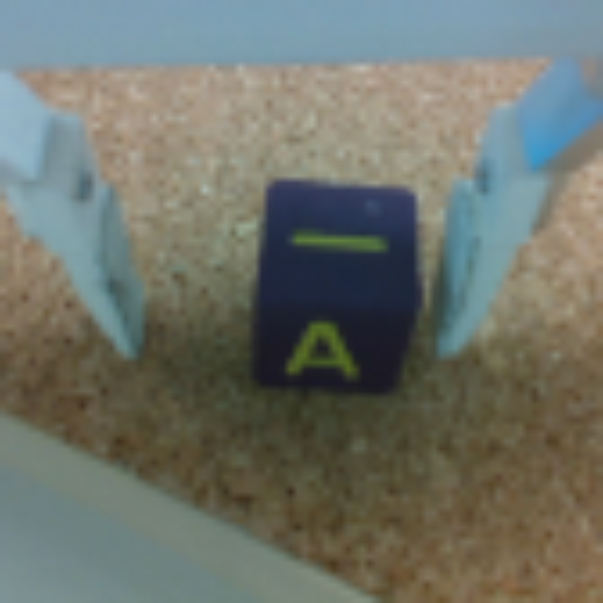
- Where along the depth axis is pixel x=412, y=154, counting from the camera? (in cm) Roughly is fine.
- Roughly 23 centimetres.
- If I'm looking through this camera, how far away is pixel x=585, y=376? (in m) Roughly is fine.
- Roughly 0.19 metres.
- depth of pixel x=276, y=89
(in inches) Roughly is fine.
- Roughly 9 inches.
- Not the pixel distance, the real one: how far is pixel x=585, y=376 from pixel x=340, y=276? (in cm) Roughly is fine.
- Roughly 8 centimetres.
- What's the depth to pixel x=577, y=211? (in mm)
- Roughly 221 millimetres.
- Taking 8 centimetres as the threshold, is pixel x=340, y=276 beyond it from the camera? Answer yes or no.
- Yes.
